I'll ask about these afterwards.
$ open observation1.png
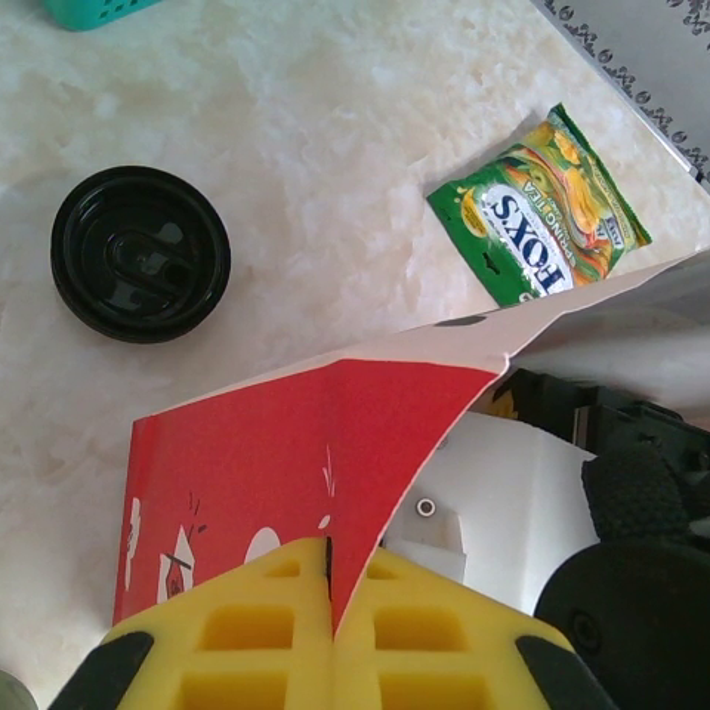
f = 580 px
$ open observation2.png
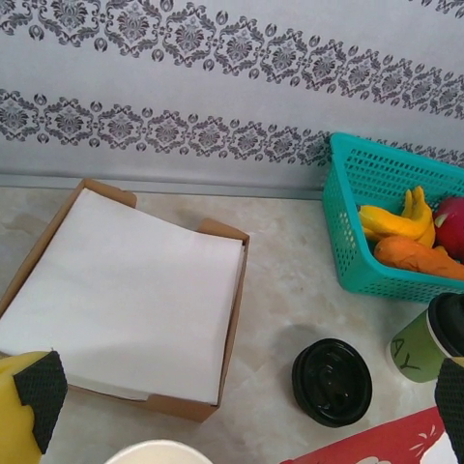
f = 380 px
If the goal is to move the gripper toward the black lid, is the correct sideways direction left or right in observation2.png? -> right
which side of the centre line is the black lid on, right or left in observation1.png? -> left
